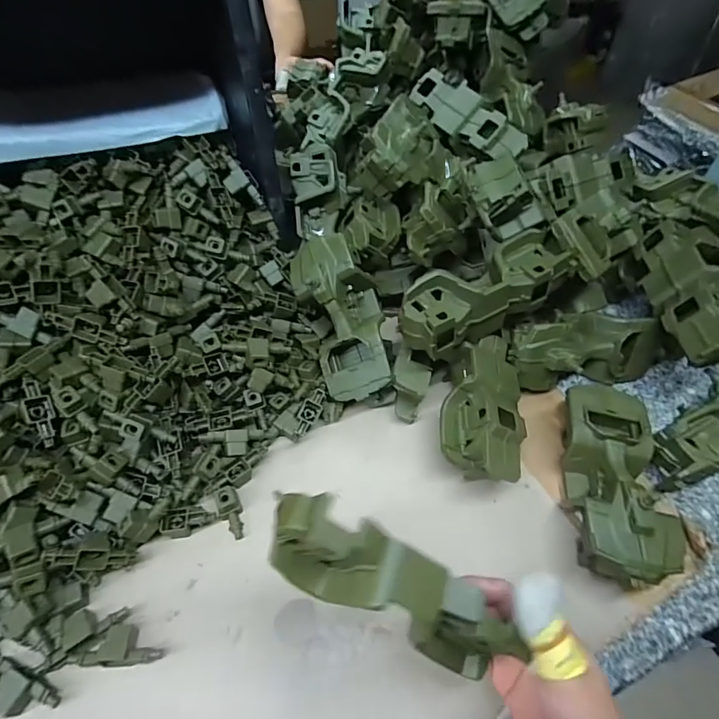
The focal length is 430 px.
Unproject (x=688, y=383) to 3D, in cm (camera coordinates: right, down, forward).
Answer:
(39.1, 2.9, 51.3)

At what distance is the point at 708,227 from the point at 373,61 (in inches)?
18.12

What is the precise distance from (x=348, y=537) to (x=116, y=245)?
1.202 feet

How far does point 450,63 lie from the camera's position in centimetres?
65.0

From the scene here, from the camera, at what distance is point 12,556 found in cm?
33.3

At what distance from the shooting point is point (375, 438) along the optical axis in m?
0.46

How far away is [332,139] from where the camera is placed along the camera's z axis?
1.753 ft

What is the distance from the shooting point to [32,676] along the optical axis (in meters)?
0.32

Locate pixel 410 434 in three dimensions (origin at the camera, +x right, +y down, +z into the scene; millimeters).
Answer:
(55, 79, 461)

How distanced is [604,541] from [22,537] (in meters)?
0.46

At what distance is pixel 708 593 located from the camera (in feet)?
1.23

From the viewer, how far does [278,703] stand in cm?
32.3

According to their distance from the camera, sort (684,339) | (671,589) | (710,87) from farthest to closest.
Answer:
(710,87) > (684,339) > (671,589)

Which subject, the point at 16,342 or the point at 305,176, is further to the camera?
the point at 305,176

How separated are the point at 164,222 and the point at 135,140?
0.09 meters

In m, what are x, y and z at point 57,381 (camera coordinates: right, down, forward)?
(-0.273, 0.020, 0.391)

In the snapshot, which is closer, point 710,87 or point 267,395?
point 267,395

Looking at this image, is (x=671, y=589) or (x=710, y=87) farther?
(x=710, y=87)

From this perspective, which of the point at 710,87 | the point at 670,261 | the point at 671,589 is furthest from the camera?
the point at 710,87

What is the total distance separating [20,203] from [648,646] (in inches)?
27.12

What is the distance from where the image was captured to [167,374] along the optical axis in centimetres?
40.4

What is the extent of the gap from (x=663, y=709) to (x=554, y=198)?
1068 millimetres

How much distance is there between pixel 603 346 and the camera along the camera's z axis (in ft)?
1.58
